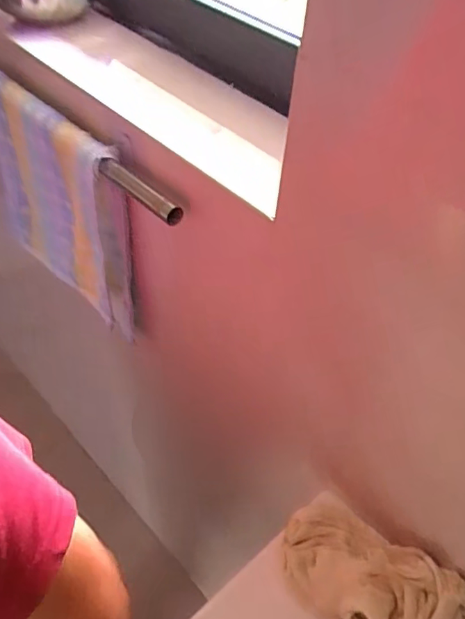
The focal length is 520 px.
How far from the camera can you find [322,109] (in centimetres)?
33.2

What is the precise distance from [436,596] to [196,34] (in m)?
0.605

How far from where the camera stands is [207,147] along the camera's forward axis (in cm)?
63.5

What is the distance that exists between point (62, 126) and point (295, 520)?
42.5 cm

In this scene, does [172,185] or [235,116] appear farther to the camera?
[235,116]

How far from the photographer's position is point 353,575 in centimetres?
39.9

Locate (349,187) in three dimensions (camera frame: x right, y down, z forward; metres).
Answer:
(0.096, -0.099, 0.430)

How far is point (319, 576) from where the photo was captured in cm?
40.7

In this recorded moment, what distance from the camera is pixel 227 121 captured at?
57.5cm

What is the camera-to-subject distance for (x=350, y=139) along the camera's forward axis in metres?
0.365

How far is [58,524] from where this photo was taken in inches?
10.18

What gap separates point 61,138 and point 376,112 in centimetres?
31.4

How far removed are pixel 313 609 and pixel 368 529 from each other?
0.272ft

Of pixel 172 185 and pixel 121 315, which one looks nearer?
pixel 172 185

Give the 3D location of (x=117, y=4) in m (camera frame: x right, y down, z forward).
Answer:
(-0.132, -0.351, 0.624)

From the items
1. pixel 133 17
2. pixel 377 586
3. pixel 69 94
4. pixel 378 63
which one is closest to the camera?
pixel 378 63

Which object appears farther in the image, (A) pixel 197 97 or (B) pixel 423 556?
(A) pixel 197 97

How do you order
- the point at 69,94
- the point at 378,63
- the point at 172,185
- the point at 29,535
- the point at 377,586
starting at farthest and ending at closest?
the point at 69,94 → the point at 172,185 → the point at 377,586 → the point at 378,63 → the point at 29,535

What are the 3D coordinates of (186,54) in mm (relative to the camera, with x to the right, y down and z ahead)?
(-48, -271, 572)

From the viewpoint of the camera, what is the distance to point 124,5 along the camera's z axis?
619 mm

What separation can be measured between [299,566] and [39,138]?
0.474m

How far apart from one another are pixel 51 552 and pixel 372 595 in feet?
0.823

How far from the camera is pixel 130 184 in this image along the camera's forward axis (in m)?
0.465
